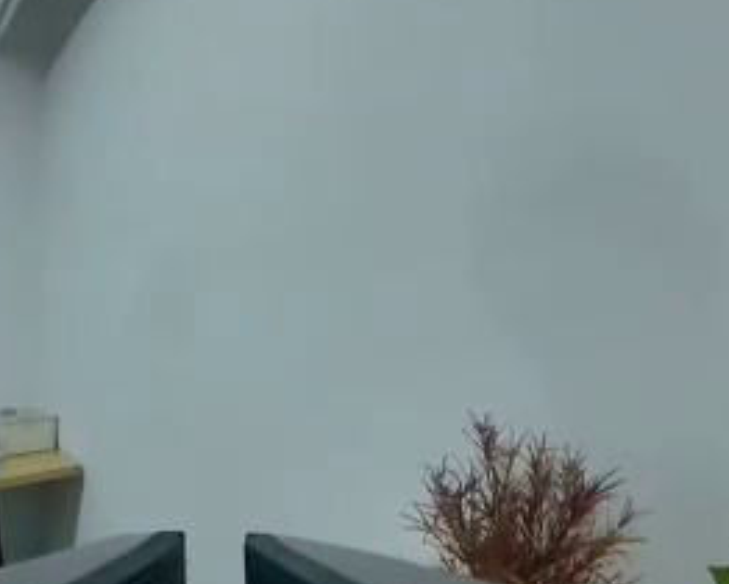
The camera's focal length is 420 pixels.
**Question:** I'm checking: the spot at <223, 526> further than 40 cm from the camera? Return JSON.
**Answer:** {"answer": true}

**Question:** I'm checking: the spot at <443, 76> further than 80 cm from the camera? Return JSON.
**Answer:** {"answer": false}

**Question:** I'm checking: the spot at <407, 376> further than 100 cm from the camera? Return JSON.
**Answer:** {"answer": false}

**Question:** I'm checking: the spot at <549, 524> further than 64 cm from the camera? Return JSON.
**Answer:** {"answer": false}

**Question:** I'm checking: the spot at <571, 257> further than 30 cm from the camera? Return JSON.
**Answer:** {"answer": true}

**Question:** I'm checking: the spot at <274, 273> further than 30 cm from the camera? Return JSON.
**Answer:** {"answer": true}

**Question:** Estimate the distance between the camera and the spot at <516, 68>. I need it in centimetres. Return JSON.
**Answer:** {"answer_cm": 53.9}

